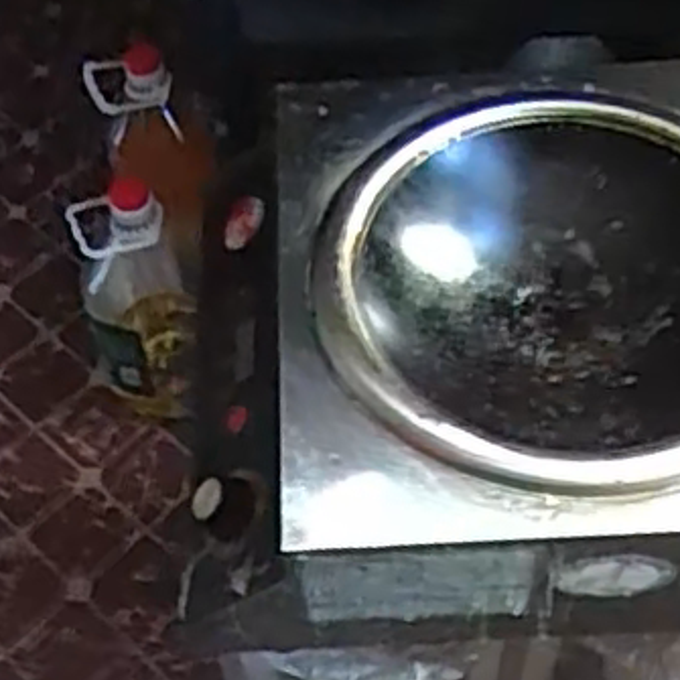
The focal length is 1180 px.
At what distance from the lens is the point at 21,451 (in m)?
1.466

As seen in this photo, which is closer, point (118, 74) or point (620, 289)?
point (620, 289)

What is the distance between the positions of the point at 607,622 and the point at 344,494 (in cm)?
22.2

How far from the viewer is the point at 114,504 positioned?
56.43 inches

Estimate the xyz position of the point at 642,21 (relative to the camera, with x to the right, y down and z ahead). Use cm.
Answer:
(26.0, -27.4, 102.5)

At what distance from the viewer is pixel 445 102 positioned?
875 millimetres

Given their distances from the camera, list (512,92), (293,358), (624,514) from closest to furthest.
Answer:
(624,514)
(293,358)
(512,92)

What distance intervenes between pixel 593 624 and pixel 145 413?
801 mm

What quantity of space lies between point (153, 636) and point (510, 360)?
27.23 inches

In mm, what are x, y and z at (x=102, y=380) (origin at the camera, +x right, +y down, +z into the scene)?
(-310, 53, 1537)

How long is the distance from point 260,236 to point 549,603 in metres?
0.365

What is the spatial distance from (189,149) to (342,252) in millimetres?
695

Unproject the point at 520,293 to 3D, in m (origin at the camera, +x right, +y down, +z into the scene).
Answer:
(0.129, -0.033, 0.844)

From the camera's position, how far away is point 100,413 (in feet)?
4.882

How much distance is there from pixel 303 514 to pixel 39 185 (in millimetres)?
1144

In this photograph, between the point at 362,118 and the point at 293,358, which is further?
the point at 362,118

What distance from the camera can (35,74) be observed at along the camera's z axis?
1768 millimetres

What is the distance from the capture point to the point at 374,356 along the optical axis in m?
0.744

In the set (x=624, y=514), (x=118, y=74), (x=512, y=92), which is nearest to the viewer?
(x=624, y=514)

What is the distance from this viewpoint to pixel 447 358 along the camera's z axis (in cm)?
80.4

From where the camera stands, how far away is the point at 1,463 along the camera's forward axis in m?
1.456

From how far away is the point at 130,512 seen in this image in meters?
1.427
